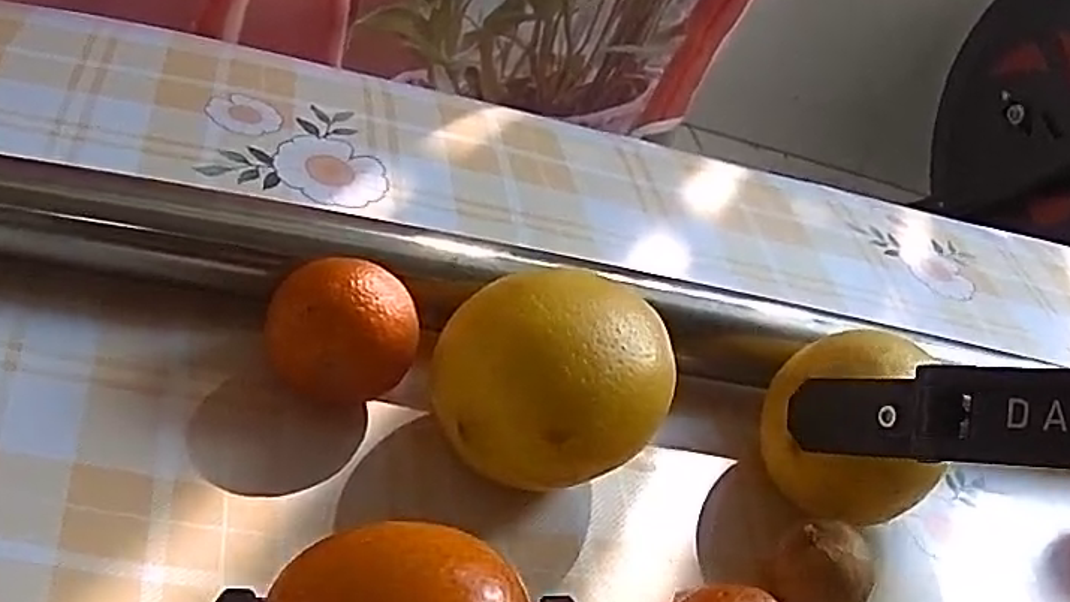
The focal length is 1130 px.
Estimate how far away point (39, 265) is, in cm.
29.1
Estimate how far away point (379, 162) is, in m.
0.378
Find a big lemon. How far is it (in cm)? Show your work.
Position in the image: (557, 370)
Endpoints: (431, 396), (673, 363)
Size in pixels = sqrt((673 - 431)^2 + (396 - 363)^2) = 244 px
Real size: about 5.9 cm
Depth = focal length * real size / size in pixels = 1130 * 5.9 / 244 = 27.3 cm
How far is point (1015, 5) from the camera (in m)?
1.247
